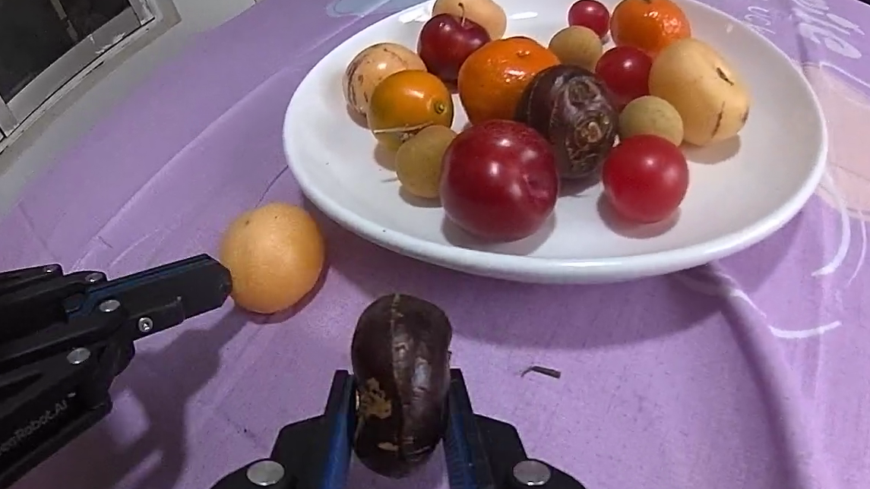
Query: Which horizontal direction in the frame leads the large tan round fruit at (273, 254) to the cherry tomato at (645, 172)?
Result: right
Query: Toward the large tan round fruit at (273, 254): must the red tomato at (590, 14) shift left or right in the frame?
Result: left
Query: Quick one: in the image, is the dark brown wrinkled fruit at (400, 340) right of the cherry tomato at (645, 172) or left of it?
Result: left
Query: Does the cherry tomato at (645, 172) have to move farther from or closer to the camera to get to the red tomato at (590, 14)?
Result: farther
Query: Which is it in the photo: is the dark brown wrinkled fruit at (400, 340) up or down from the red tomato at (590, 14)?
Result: down
